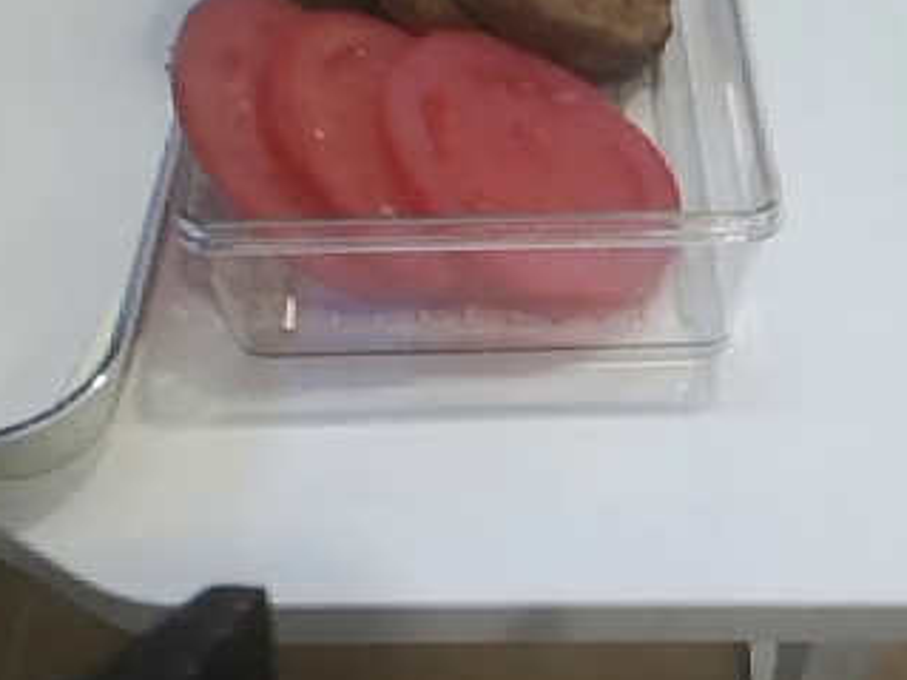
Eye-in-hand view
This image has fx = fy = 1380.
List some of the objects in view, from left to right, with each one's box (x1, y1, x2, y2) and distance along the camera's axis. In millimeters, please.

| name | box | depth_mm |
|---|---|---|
| red tomato slice | [262, 11, 463, 304] | 327 |
| red tomato slice | [384, 31, 680, 313] | 342 |

